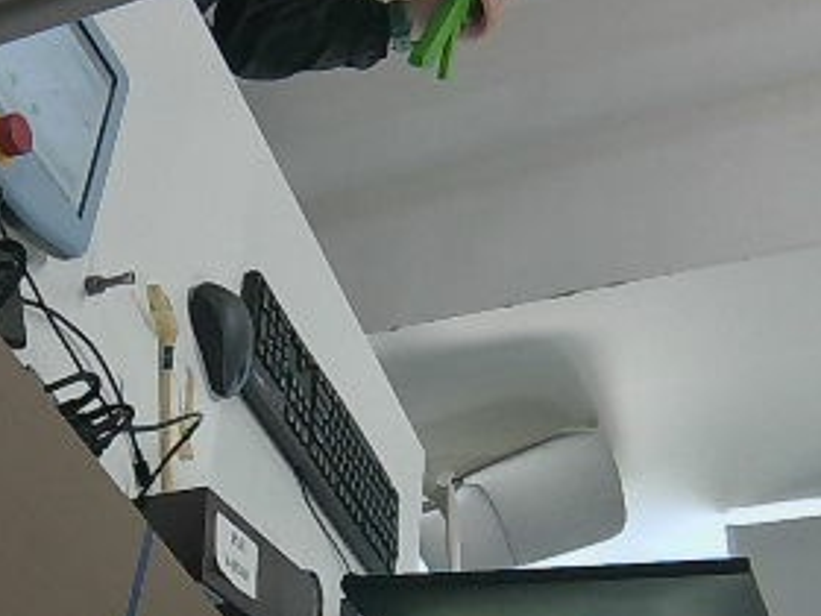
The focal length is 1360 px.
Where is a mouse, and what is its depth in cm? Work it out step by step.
Location: (218, 318)
Endpoints: (208, 283), (240, 384)
Size in the image = sqrt((240 - 208)^2 + (384 - 283)^2) = 106 px
Actual size ≈ 9.8 cm
Distance = focal length * actual size / size in the image = 1360 * 9.8 / 106 = 125.7 cm
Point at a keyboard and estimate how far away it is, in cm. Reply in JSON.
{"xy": [291, 397], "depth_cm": 141.5}
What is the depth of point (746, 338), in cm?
242.4
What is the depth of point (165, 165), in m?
1.248
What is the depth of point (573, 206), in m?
2.483
